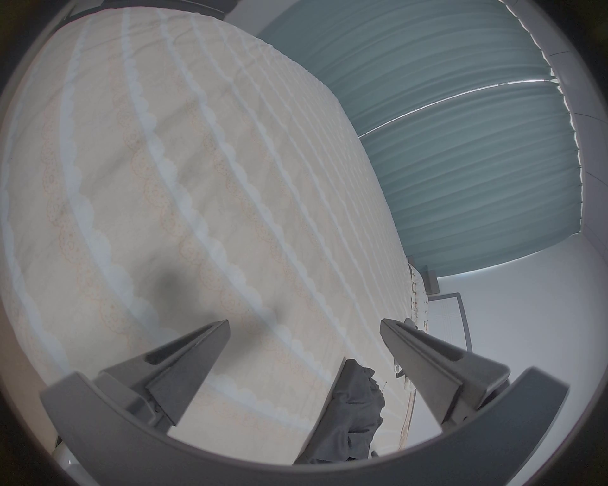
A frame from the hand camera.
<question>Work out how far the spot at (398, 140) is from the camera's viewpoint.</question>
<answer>112.2 cm</answer>
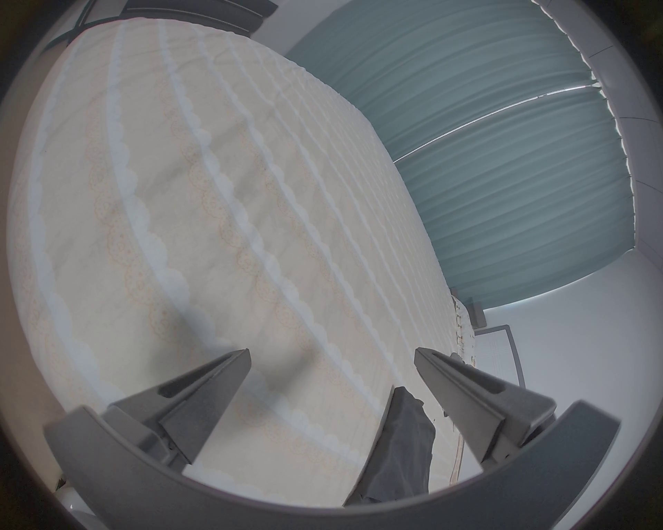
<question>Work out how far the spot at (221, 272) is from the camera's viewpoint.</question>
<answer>12.1 cm</answer>
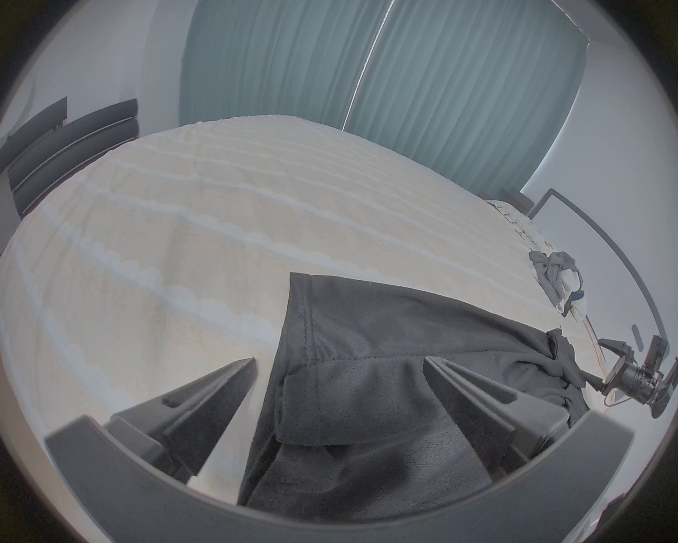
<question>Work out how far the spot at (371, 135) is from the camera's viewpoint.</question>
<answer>119.4 cm</answer>
